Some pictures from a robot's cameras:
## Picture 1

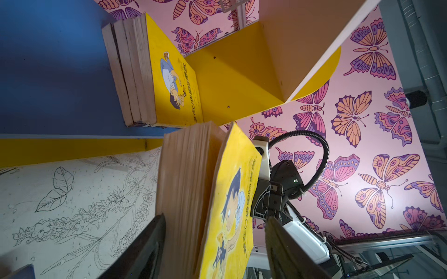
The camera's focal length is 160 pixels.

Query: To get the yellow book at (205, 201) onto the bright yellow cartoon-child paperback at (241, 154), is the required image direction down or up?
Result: up
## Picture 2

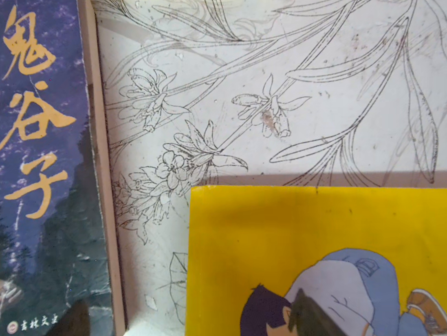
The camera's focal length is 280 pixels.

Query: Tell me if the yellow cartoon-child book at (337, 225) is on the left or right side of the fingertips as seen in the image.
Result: right
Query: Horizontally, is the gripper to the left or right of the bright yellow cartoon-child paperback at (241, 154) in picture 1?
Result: left
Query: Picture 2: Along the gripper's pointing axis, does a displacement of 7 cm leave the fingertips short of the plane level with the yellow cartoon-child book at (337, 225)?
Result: no
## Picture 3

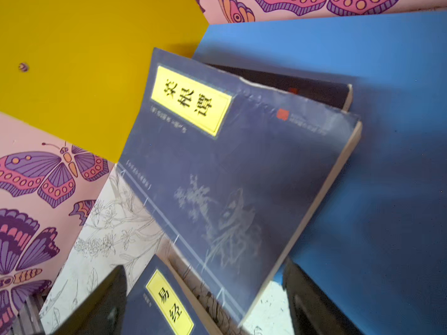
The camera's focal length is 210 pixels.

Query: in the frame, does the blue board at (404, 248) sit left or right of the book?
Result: right
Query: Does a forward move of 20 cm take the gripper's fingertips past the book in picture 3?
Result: yes
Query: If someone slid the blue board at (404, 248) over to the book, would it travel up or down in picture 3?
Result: up
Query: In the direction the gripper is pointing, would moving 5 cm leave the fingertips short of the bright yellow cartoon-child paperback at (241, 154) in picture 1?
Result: no
